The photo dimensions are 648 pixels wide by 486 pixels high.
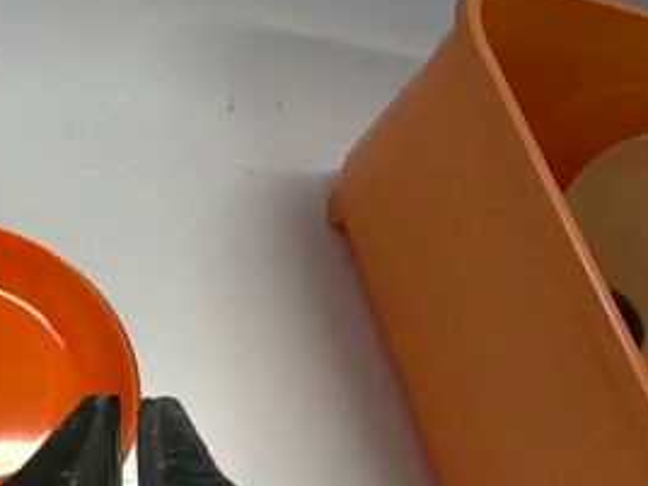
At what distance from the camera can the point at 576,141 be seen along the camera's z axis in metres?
0.730

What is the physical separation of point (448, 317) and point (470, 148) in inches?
3.57

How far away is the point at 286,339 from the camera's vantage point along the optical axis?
536 mm

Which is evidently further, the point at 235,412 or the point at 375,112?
the point at 375,112

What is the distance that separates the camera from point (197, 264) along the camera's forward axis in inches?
20.77

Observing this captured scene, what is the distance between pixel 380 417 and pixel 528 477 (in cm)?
9.4

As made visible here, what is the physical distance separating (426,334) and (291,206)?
12.4 centimetres

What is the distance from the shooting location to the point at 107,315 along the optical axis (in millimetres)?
430

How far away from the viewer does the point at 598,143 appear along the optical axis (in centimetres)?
72.6

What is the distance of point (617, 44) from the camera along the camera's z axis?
26.26 inches

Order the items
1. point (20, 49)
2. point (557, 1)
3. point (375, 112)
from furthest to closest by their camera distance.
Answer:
point (375, 112)
point (557, 1)
point (20, 49)

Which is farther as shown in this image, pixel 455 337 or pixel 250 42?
pixel 250 42

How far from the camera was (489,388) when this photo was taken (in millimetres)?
504

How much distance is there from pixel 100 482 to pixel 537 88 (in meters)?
0.602

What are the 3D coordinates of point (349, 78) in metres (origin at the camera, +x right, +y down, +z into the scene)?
(0.016, -0.121, 0.725)

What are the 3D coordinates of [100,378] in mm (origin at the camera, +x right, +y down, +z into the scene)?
(-102, 62, 423)

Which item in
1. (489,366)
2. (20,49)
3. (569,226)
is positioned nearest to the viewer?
(569,226)

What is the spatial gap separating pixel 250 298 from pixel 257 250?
3.8 centimetres

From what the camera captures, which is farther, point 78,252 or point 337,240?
point 337,240

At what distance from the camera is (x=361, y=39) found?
768 millimetres

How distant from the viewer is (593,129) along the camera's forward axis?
0.721m

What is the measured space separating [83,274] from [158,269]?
46 millimetres

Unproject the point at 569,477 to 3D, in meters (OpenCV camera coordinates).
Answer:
(0.113, 0.110, 0.460)
